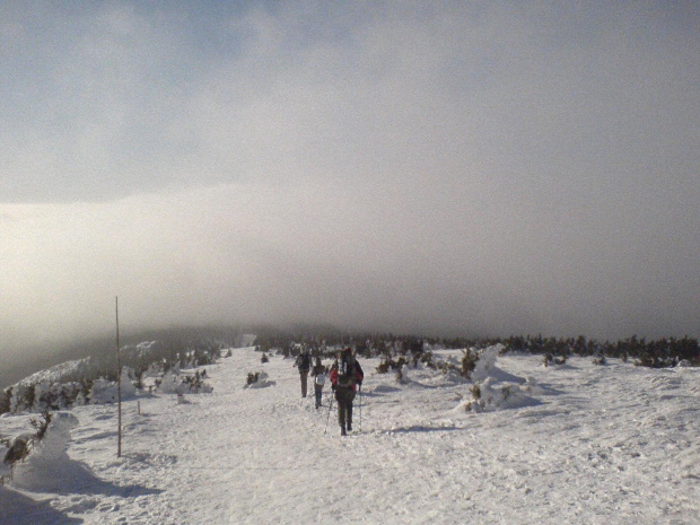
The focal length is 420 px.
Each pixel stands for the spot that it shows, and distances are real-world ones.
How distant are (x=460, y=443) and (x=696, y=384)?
9208mm

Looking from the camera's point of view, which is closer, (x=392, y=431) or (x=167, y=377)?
(x=392, y=431)

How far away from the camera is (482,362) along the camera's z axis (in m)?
19.5

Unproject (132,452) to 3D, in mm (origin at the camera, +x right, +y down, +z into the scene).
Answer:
(-5474, 4777, 10477)

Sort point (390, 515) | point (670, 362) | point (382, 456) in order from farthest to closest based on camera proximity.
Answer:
point (670, 362) → point (382, 456) → point (390, 515)

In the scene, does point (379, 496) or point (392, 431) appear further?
point (392, 431)

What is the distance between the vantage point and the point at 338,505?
645 cm

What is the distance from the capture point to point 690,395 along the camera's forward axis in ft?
38.2

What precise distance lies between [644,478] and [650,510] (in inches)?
46.0

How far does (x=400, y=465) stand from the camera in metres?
8.18

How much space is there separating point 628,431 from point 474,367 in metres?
11.6

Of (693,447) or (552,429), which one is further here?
(552,429)

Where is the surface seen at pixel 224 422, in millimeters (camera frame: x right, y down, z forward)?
(-4608, 5869, 15227)

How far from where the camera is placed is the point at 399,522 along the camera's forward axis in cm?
569

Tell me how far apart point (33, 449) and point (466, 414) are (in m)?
10.6

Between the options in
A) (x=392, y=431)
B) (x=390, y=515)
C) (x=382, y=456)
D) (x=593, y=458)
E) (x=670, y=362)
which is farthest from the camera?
(x=670, y=362)

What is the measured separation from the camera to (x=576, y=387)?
15727 mm

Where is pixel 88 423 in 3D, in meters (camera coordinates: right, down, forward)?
(-9.39, 5.80, 14.94)

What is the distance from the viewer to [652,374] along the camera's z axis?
17.4 meters

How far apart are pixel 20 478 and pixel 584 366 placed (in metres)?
23.0

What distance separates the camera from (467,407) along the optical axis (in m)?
12.9

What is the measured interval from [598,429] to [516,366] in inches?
582

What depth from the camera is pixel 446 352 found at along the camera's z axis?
3109 centimetres
